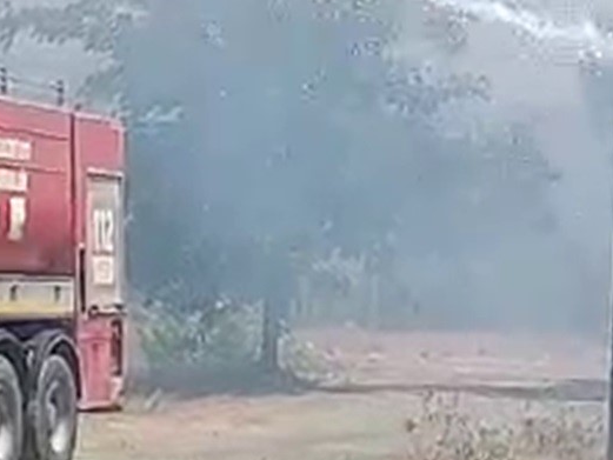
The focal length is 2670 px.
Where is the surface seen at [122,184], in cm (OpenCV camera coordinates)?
(-153, -38, 2223)

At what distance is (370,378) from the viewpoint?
3744 centimetres

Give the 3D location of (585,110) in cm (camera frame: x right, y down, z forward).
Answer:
(331, -143, 3228)

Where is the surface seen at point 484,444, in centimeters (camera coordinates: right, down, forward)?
(118, 143, 1791)

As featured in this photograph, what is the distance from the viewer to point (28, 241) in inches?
773

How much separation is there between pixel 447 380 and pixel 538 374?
4.04ft

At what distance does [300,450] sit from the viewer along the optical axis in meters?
23.9

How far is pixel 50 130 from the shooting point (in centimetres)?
2019

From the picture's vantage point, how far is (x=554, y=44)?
80.9 feet

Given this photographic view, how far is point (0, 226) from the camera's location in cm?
1902

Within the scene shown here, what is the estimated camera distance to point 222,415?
98.7ft

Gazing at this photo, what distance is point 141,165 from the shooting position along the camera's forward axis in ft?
113

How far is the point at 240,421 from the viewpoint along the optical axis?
28.9 m
